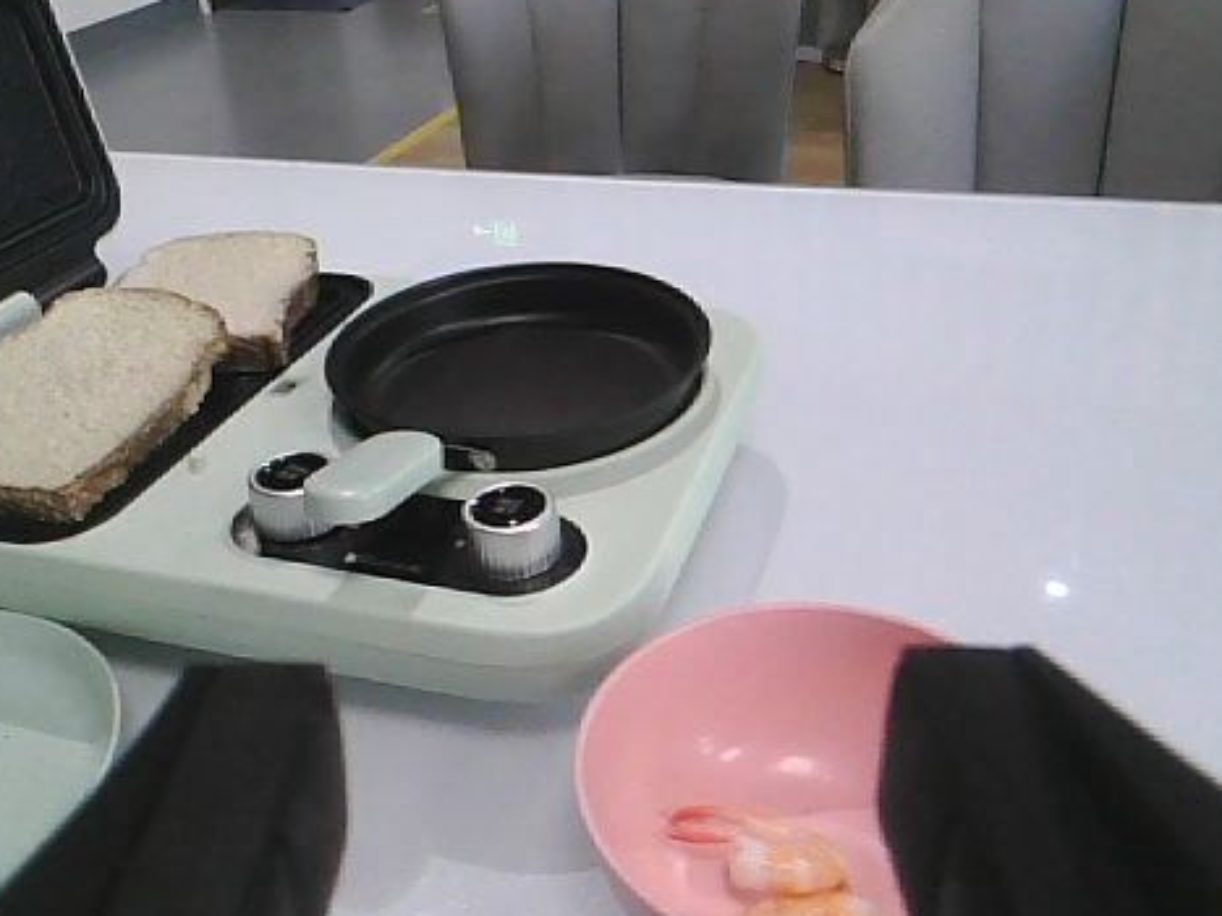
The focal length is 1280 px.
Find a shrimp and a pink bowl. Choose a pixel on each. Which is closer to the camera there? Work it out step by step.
Shrimp: at (778, 857), depth ≈ 36.4 cm
Pink bowl: at (754, 707), depth ≈ 40.5 cm
Compare the depths: 36.4 < 40.5
Closer: shrimp
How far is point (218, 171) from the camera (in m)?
1.041
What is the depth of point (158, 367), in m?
0.540
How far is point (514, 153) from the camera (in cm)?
179.9
